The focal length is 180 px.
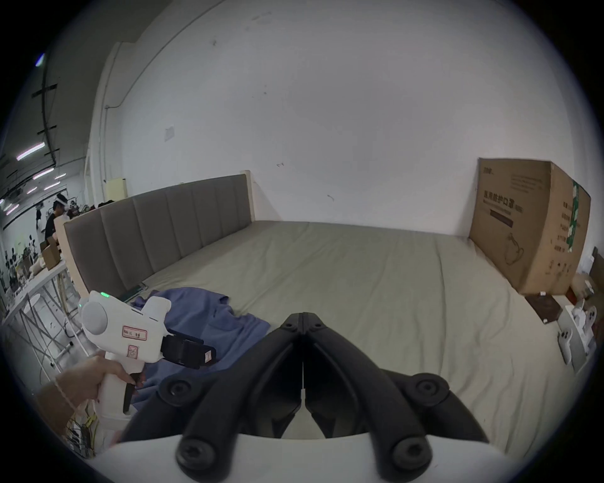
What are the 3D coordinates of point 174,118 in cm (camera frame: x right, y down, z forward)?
(-130.8, -126.6, 122.4)

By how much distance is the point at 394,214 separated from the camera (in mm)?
947

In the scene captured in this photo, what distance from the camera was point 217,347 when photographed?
0.317m

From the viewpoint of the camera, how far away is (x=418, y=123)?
0.692 metres

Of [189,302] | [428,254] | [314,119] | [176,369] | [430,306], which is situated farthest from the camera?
[314,119]

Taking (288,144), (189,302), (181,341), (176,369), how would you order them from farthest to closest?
(288,144)
(189,302)
(176,369)
(181,341)

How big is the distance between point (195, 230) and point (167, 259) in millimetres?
215

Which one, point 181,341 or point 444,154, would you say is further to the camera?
point 444,154

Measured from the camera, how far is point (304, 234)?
93.8 centimetres

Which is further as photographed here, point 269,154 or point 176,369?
point 269,154

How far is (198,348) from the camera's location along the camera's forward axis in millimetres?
227

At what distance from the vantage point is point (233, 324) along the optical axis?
1.229ft

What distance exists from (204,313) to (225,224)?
0.714 metres

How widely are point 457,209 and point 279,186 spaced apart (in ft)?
3.749

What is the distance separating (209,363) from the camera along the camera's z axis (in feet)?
0.753

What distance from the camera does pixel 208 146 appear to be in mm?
1228

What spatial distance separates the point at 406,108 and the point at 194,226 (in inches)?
51.23

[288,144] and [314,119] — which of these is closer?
[314,119]

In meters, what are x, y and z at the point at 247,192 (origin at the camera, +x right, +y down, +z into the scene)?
(-0.380, -0.345, 1.188)

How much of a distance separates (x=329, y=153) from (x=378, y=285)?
0.797m

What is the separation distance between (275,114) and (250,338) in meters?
1.207

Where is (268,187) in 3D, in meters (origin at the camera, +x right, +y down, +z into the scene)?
(-0.234, -0.378, 1.189)

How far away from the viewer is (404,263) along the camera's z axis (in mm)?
593
